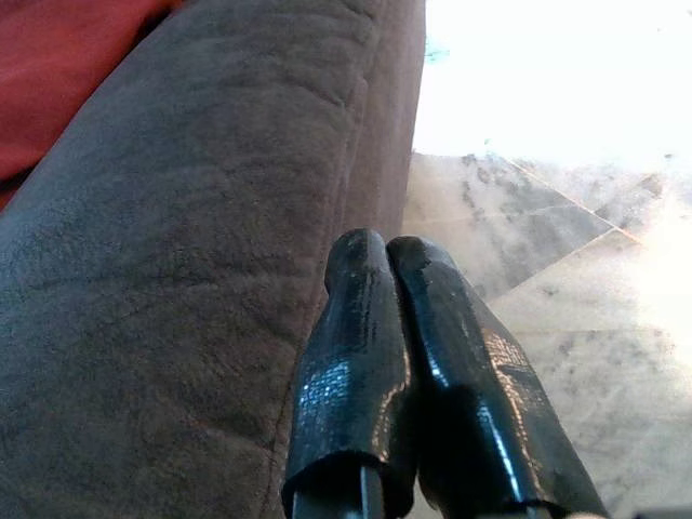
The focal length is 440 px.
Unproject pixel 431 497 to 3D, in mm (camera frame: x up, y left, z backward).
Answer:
(-34, -12, -61)

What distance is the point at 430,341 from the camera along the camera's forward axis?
2.41 inches

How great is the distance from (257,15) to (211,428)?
0.859 feet

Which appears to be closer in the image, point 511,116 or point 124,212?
point 124,212

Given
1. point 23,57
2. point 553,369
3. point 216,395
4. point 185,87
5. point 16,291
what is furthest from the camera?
point 553,369

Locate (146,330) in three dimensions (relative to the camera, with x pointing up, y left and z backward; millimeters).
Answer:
(-27, 70, -153)

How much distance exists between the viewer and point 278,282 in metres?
0.178

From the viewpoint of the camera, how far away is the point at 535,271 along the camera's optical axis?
0.729m

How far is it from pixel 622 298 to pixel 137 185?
71.3 cm

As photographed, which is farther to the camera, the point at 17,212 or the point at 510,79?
the point at 510,79

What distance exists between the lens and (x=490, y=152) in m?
0.919

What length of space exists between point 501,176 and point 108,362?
847mm

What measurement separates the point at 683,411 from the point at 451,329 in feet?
2.267

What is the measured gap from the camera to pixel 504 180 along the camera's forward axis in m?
0.865

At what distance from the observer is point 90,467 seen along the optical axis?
0.128 m

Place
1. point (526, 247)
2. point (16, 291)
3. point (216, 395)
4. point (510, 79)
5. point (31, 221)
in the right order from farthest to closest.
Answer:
point (510, 79), point (526, 247), point (31, 221), point (16, 291), point (216, 395)

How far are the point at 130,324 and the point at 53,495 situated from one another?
54 millimetres

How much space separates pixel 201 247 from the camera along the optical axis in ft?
0.570

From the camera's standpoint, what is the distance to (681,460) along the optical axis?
0.539 metres

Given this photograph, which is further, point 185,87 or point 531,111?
point 531,111

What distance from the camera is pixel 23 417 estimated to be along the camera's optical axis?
0.135 meters

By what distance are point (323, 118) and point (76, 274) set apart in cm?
14.7

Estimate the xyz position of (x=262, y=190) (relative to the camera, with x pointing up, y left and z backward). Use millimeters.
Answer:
(28, 37, -196)
